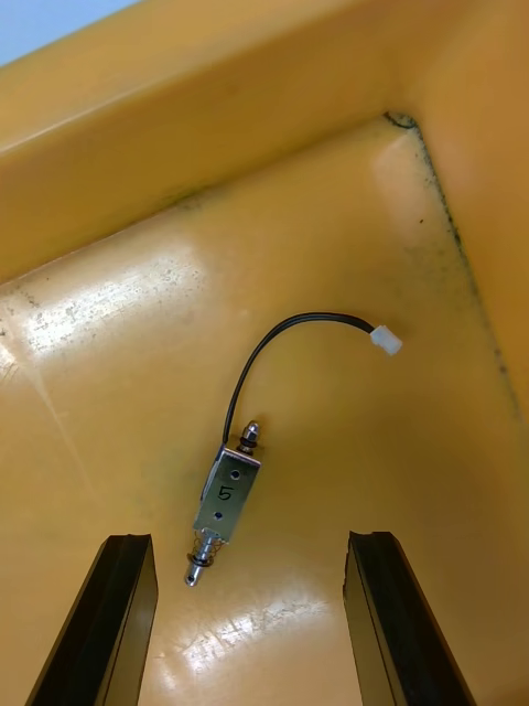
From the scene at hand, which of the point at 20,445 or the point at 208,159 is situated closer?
the point at 208,159

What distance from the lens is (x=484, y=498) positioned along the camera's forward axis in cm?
15.6

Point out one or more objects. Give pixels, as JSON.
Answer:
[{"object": "black cable", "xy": [271, 333]}]

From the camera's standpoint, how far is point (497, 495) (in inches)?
6.12

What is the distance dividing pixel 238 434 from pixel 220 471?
0.017m

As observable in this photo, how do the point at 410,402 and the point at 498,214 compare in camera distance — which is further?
the point at 410,402

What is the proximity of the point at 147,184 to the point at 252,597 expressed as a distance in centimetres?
14.7

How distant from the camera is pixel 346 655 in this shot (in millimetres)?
162

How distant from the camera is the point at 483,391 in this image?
0.496 feet

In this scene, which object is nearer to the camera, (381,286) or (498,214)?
(498,214)

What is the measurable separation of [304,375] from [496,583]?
0.349 feet

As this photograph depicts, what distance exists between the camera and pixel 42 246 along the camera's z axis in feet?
0.432

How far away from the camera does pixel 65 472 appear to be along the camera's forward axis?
0.156 metres

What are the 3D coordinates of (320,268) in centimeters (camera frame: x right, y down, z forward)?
(2.3, -2.5, 14.7)

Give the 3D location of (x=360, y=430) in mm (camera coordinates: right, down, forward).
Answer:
(38, 31, 153)

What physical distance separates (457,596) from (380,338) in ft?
0.348

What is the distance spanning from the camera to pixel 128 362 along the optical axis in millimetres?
152

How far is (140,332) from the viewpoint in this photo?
150 millimetres
